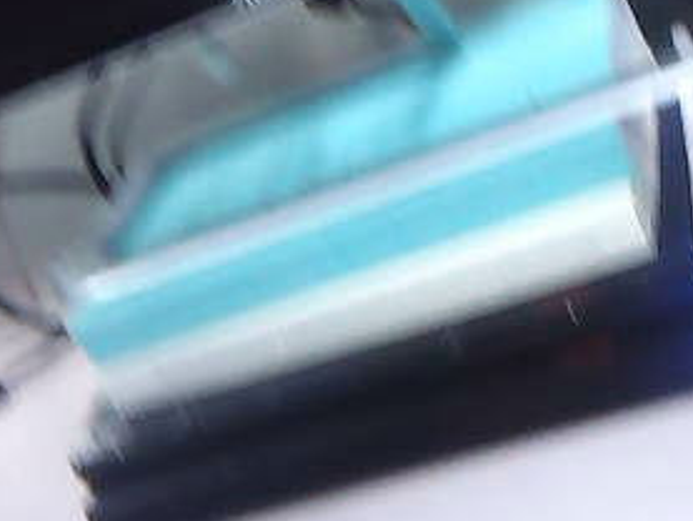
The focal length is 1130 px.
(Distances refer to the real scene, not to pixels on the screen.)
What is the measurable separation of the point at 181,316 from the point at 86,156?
0.230 m

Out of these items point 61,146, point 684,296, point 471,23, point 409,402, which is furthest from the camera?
point 61,146

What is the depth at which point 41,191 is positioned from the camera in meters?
0.771

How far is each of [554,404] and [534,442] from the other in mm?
20

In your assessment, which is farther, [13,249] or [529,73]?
[13,249]

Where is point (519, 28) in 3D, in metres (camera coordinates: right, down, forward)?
(0.082, -0.111, 0.536)

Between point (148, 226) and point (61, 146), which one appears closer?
point (148, 226)

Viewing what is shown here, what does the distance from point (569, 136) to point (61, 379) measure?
396mm

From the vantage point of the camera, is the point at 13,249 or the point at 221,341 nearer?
the point at 221,341

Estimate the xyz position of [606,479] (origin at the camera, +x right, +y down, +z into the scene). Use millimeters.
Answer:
(94, 79, 410)

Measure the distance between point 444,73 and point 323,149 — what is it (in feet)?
0.221

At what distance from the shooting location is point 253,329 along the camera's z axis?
493mm

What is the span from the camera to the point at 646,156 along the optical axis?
1.494 feet

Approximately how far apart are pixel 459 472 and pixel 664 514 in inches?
3.80

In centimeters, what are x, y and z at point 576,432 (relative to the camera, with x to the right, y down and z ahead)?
(8.9, 6.7, 43.9)

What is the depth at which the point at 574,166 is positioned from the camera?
43.0cm

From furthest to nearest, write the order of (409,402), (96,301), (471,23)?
(471,23) → (96,301) → (409,402)

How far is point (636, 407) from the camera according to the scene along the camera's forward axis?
427 mm

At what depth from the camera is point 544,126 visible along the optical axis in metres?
0.436

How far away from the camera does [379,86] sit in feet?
1.857

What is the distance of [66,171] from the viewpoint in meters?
0.757

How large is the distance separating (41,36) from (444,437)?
0.241 m

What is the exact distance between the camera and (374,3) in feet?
1.926
